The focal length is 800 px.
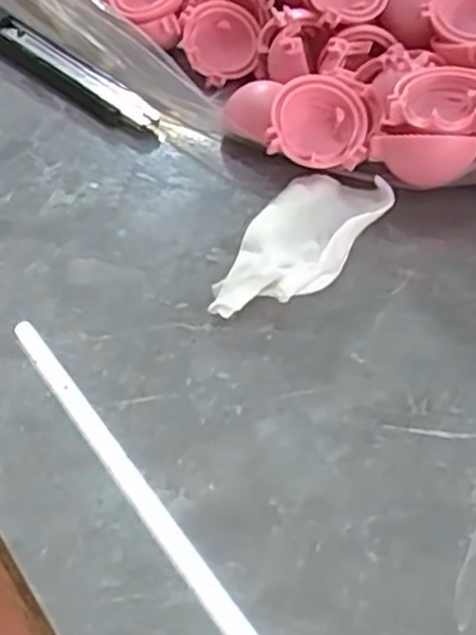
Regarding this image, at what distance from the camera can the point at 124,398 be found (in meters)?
0.199

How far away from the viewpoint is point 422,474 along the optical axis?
191mm

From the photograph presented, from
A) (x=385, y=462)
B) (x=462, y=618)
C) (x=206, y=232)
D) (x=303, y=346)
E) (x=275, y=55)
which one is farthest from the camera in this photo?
(x=275, y=55)

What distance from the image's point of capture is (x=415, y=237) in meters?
0.244

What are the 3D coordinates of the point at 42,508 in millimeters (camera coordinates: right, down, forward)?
(-43, 42, 180)

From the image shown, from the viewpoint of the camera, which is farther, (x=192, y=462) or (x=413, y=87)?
(x=413, y=87)

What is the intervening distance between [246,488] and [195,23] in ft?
0.580

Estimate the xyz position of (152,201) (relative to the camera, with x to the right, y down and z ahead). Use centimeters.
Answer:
(-2.6, -3.6, 24.7)

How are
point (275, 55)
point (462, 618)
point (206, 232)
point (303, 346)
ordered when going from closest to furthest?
point (462, 618) → point (303, 346) → point (206, 232) → point (275, 55)

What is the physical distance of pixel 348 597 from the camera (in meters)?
0.170

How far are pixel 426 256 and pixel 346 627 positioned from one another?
0.113 metres

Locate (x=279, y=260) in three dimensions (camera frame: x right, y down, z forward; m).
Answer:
(0.011, -0.016, 0.219)

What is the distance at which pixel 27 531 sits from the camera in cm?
17.6

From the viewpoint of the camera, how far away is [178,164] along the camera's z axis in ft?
0.855

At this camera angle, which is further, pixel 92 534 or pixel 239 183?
pixel 239 183

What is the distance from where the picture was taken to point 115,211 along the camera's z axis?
0.801ft

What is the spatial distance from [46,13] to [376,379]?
0.665 feet

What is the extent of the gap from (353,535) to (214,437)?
0.128ft

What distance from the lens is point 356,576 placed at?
174 mm

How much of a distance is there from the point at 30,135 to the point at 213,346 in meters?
0.107

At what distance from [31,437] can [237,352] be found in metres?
0.056

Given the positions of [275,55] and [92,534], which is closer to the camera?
[92,534]

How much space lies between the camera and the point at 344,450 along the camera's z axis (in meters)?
0.193
